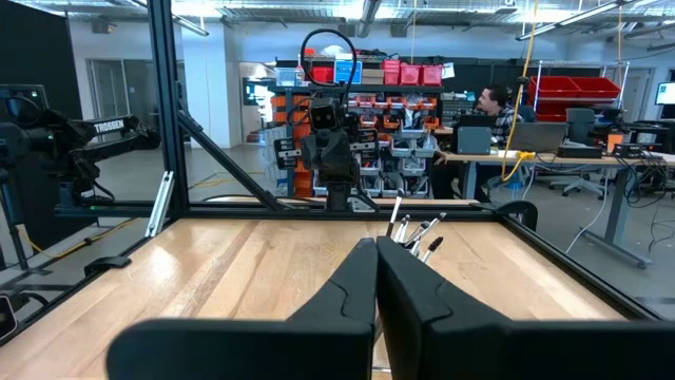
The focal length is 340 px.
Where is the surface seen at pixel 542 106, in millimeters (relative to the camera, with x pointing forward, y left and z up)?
(3566, -2154, 902)

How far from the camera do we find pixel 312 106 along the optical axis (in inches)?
23.65

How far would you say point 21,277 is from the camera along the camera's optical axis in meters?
2.400

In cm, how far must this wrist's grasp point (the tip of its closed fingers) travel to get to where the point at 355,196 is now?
67.1

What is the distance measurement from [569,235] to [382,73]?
2000 millimetres

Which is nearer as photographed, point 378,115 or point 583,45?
point 378,115

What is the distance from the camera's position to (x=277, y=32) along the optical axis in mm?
4827

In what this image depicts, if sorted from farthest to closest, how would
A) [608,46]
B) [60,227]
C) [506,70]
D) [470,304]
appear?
[608,46], [506,70], [60,227], [470,304]

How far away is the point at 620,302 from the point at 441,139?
1973 mm

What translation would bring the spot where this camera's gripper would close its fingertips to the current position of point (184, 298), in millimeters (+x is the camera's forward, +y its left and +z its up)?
(346, 219, -125)

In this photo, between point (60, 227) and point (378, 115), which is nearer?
point (378, 115)

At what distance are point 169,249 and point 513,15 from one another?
4980 millimetres

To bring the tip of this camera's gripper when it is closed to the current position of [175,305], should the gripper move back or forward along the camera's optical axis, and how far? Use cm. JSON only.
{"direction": "forward", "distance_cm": 33.0}

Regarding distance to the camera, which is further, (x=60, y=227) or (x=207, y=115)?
(x=207, y=115)

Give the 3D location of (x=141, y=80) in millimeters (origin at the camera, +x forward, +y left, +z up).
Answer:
(4607, 2692, 1512)

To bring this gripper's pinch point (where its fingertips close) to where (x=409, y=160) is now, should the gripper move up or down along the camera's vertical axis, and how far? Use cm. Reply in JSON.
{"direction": "up", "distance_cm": 20.9}

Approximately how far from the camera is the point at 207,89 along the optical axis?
15.848 feet

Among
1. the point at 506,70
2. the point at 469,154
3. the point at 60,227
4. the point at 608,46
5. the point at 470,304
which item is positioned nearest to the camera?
the point at 470,304

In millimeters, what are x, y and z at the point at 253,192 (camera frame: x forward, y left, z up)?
(754, 189, -3)

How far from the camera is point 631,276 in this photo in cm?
210.8

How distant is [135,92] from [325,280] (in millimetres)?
5180

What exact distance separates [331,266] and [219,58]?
4.914 m

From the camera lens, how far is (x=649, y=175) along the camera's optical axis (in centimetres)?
220.3

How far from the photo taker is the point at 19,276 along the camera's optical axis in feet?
7.921

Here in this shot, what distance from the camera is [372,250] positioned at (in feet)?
0.298

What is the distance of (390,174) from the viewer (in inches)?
87.66

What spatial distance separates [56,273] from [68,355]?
2.795m
